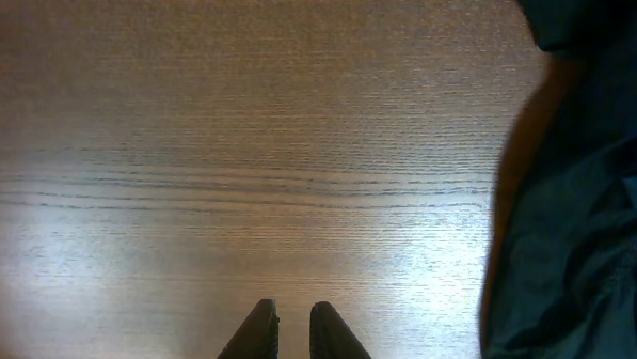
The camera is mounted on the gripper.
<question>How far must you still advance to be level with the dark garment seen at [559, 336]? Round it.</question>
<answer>5in.</answer>
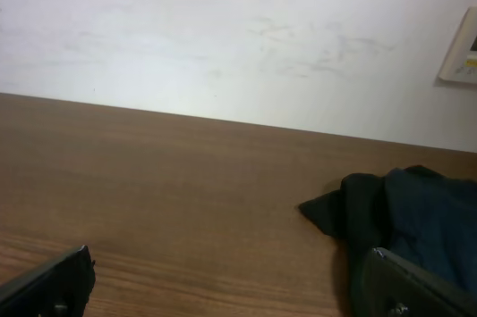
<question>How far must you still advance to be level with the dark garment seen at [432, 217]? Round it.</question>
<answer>7in.</answer>
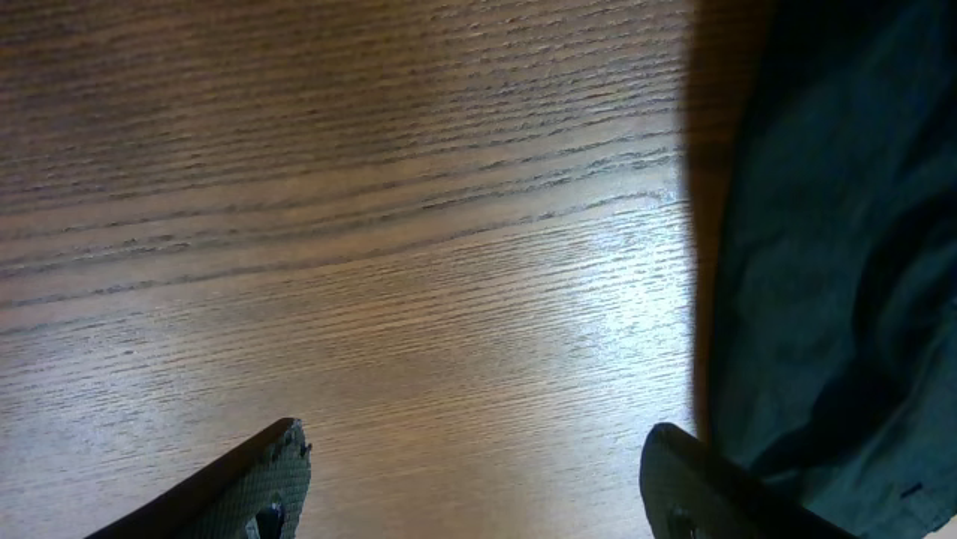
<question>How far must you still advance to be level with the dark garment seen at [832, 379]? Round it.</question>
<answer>3in.</answer>
